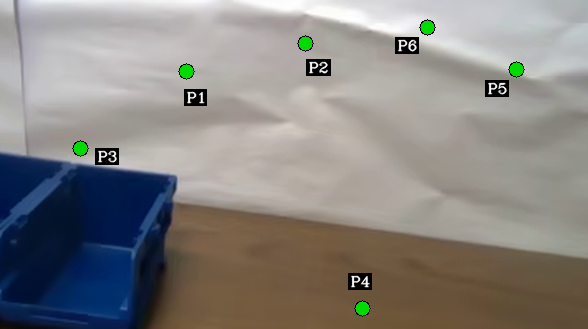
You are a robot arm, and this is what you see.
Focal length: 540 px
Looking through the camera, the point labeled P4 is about 48.2cm away.
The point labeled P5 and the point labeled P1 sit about 33.5cm from each other.
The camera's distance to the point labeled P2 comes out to 57.1cm.
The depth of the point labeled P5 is 58.5cm.
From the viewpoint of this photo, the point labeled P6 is 57.2cm away.
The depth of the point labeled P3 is 60.2cm.
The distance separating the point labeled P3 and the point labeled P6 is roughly 39.4cm.
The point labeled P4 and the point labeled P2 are 27.0cm apart.
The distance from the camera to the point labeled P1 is 57.6cm.
